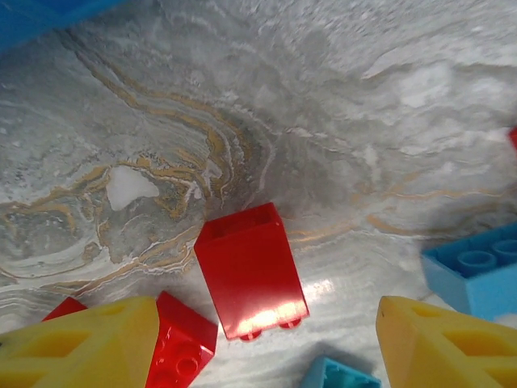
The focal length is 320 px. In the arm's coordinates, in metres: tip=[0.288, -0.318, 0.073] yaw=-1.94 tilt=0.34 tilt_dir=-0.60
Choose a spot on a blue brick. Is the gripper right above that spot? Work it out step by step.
Blue brick: at (485, 294)
Where the gripper would land: (262, 288)
Offset right in the picture ≈ 0.084 m
Offset up in the picture ≈ -0.005 m
Picture right, in the arm's axes = (cos(yaw), sin(yaw)) = (cos(-1.94), sin(-1.94)) = (-0.361, -0.933)
Picture up, in the arm's axes = (-sin(yaw), cos(yaw)) = (0.933, -0.361)
Move = offset right · picture right + offset up · picture up = 0.084 · (-0.361, -0.933) + (-0.005) · (0.933, -0.361) = (-0.035, -0.077) m
Goal = tip + move = (0.288, -0.318) + (-0.035, -0.077) = (0.253, -0.395) m
Length of the move = √((-0.035)² + (-0.077)²) = 0.085 m
Lined up (within 0.02 m)? 0.085 ≥ 0.02, so no
